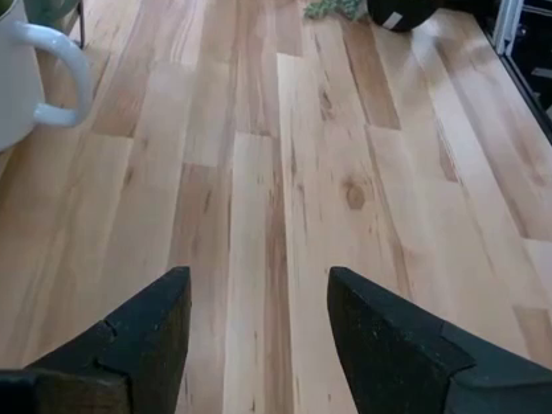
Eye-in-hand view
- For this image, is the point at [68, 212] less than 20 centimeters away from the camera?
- No
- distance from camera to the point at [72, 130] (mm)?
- 348 millimeters or so.
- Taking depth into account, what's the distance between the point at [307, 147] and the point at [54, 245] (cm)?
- They're about 23.8 centimeters apart.
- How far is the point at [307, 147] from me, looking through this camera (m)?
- It's roughly 0.411 meters from the lens.
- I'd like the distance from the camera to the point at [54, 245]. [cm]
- Approximately 28.0 centimeters.
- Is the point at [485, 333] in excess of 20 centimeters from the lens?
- Yes
